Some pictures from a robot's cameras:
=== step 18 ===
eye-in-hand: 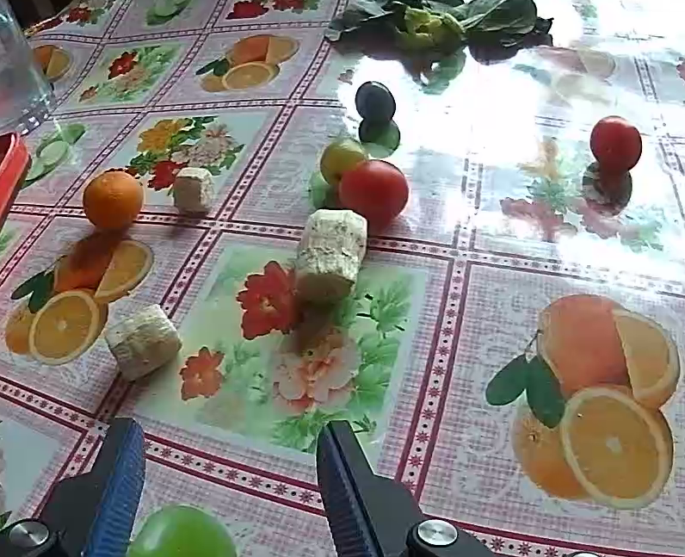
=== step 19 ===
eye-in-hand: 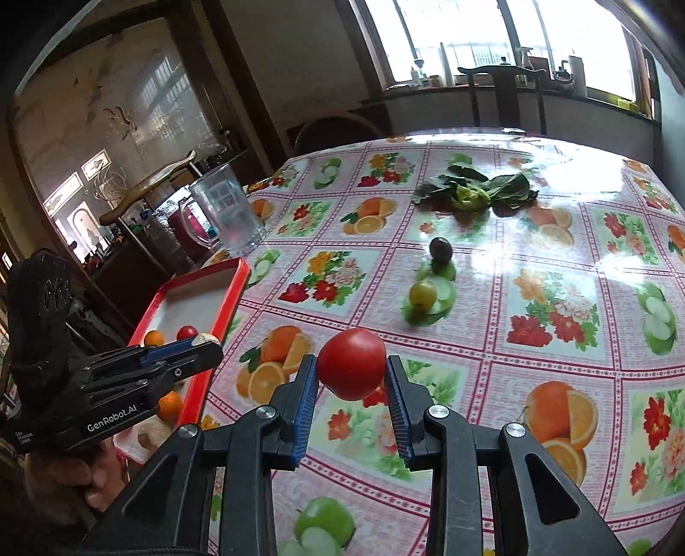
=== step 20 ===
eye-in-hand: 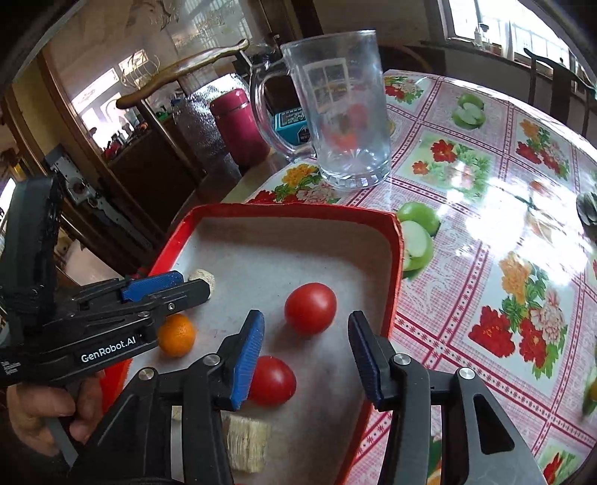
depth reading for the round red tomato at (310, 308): 13 cm
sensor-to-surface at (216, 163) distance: 56 cm
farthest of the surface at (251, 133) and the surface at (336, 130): The surface at (251, 133)
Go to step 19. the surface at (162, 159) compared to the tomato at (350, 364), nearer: The tomato at (350, 364)
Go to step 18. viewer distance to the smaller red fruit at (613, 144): 25 cm
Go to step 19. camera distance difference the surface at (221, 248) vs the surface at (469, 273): 24 cm
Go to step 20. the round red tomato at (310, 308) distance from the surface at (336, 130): 15 cm
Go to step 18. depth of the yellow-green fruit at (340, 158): 26 cm
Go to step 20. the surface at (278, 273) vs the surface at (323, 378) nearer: The surface at (323, 378)
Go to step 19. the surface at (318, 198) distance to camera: 45 cm
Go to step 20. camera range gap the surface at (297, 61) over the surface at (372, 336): 4 cm
